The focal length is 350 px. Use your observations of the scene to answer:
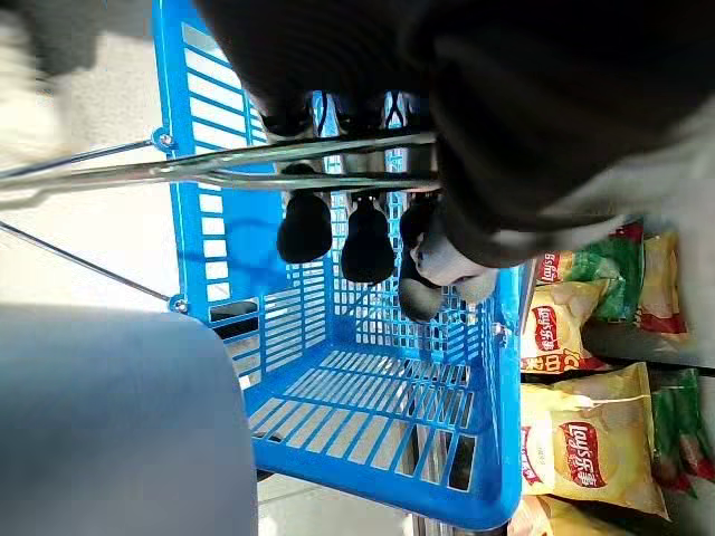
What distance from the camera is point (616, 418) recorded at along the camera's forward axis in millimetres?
519

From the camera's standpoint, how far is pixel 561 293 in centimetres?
56.7

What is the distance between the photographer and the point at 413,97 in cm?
9.0

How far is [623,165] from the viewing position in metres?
0.050

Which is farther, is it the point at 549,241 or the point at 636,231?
the point at 636,231

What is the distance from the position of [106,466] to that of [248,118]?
0.293 metres

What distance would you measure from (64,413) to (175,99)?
21.2cm

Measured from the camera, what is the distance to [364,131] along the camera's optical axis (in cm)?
10.4

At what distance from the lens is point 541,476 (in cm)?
54.7

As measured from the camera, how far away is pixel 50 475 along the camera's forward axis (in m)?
0.094

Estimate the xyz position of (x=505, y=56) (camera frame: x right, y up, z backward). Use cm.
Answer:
(1.9, 3.2, -4.8)

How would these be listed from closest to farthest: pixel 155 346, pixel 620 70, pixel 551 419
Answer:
pixel 620 70
pixel 155 346
pixel 551 419

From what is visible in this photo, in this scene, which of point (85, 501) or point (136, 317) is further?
point (136, 317)

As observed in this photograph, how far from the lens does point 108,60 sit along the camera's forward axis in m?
0.627

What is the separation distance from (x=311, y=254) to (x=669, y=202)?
69.1 cm

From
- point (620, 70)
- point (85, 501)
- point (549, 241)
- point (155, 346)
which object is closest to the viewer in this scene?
point (620, 70)

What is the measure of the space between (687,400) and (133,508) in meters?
0.713

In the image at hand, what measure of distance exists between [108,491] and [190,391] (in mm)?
40

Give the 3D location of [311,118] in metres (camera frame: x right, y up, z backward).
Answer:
(-0.017, 0.053, -0.111)

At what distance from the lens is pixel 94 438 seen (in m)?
0.106

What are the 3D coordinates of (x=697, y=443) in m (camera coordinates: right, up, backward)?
(0.500, -0.235, -0.522)

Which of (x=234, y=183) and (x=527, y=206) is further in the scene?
(x=234, y=183)

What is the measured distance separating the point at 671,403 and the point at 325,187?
67.9 centimetres
